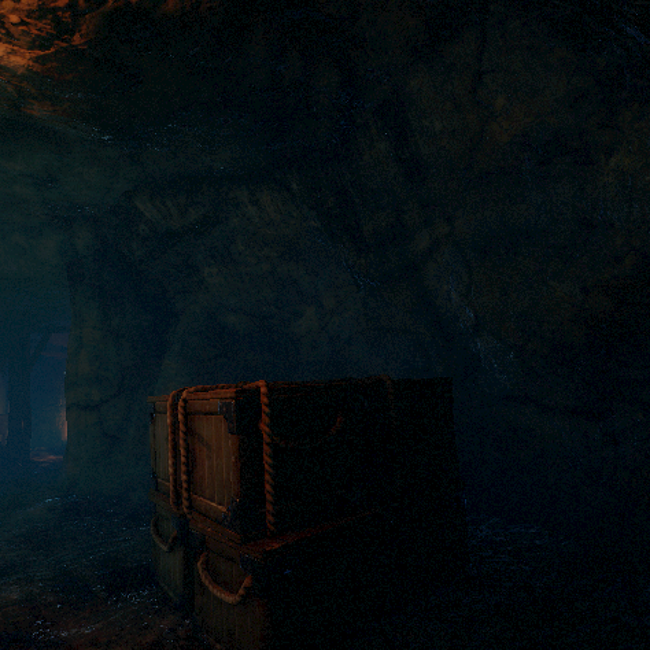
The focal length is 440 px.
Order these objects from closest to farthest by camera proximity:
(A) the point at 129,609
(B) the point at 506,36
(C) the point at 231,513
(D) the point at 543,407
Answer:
1. (C) the point at 231,513
2. (A) the point at 129,609
3. (B) the point at 506,36
4. (D) the point at 543,407

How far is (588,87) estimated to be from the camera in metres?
3.96

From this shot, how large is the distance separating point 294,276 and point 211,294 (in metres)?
1.74

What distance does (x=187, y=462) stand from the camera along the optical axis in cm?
323

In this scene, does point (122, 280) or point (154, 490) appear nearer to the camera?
point (154, 490)

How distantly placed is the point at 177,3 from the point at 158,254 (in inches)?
200

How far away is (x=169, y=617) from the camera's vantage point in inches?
128

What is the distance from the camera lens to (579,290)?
420 cm

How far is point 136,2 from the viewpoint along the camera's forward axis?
11.8ft

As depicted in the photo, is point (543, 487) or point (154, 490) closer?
point (154, 490)

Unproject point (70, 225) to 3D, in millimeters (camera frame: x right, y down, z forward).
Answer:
(-4727, -1825, 8641)

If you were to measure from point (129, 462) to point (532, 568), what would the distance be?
23.3 ft

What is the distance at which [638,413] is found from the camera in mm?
3953

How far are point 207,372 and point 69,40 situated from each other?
577 cm

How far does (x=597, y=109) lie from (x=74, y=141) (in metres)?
6.06

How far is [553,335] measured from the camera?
4.53m

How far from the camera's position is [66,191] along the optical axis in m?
7.51

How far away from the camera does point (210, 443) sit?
9.82 ft

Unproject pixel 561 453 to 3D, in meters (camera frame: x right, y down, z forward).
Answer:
(2.66, 1.45, 4.70)

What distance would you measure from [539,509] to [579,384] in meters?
1.45

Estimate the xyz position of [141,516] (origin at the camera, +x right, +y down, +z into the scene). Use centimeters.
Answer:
(-275, 291, 665)

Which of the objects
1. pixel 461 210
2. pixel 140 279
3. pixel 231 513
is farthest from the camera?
pixel 140 279

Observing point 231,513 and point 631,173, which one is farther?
point 631,173
